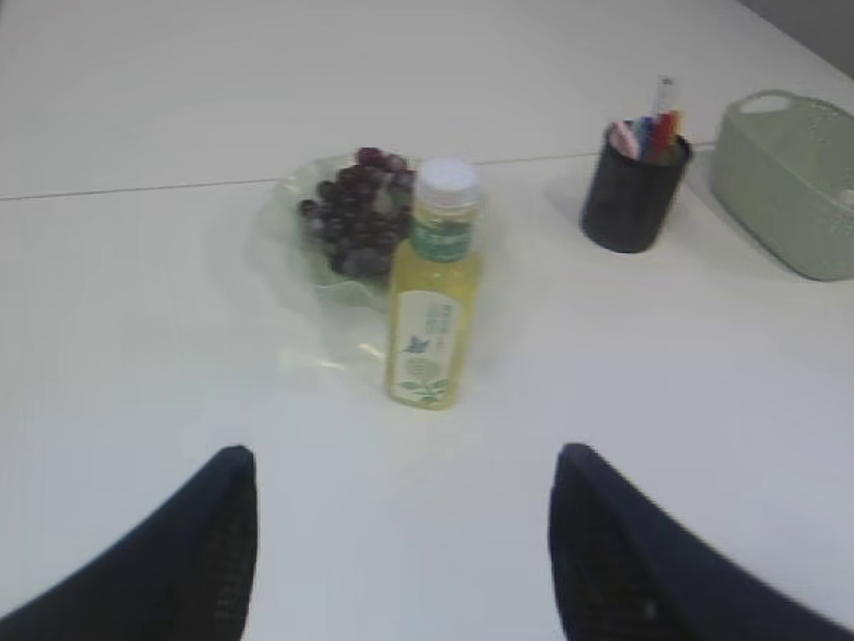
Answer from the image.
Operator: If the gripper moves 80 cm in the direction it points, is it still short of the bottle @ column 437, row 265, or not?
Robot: Nope
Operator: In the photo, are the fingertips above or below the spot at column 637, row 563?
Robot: Above
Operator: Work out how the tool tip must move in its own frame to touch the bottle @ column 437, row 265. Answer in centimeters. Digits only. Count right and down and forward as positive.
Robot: (2.5, 7.1, 34.5)
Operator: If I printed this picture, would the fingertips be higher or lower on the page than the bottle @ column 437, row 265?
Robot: Lower
